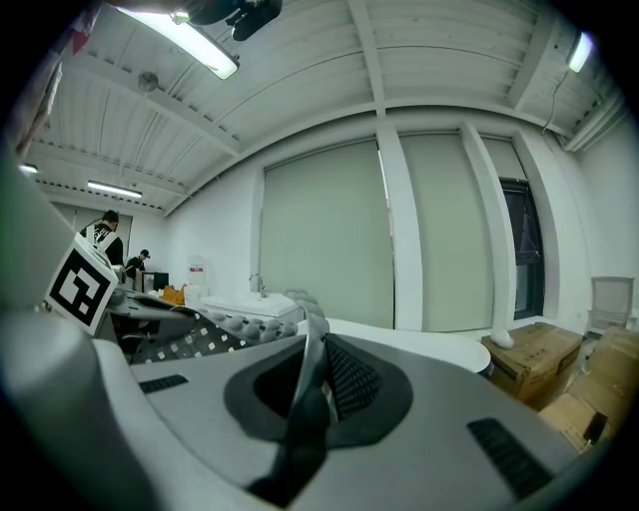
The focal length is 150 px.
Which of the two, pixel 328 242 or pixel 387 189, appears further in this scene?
pixel 328 242

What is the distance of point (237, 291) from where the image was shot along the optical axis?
179.7 centimetres

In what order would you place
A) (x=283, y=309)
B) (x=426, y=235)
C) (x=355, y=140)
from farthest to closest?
(x=355, y=140), (x=426, y=235), (x=283, y=309)

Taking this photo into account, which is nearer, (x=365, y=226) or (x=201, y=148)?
(x=365, y=226)

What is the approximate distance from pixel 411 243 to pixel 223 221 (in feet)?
8.04

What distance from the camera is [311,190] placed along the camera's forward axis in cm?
167.4

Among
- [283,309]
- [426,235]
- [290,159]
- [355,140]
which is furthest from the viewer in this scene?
[290,159]

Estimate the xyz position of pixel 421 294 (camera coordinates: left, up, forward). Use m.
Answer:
(-0.817, -0.287, 1.074)

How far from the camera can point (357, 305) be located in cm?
141.8

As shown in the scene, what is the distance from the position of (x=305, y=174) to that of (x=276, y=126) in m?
0.79

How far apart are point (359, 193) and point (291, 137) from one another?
1241mm

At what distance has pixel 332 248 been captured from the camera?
1540 mm

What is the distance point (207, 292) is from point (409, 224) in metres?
2.83

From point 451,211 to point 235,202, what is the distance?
264.3 cm

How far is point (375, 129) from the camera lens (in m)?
1.31

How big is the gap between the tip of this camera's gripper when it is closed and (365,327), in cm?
124.1

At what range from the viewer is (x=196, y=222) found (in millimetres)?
2404

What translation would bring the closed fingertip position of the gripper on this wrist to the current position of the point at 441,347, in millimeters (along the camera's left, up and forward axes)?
(-842, -558, 680)

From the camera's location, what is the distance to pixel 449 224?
1129mm

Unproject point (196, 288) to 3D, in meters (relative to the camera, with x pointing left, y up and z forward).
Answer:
(1.885, -0.445, 1.879)

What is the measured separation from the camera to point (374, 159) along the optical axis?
1.42 m

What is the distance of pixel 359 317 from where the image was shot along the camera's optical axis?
1.40 metres

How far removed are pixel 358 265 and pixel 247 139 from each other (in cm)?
230.3

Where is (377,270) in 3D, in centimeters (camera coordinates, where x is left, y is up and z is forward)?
(-53.8, -10.9, 137.2)

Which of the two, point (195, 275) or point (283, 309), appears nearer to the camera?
point (283, 309)

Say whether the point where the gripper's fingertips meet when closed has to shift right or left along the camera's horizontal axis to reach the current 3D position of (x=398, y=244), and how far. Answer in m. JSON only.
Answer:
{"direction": "right", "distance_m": 0.658}

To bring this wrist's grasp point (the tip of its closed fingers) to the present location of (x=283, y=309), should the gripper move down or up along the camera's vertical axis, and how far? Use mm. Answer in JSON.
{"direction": "down", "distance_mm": 308}
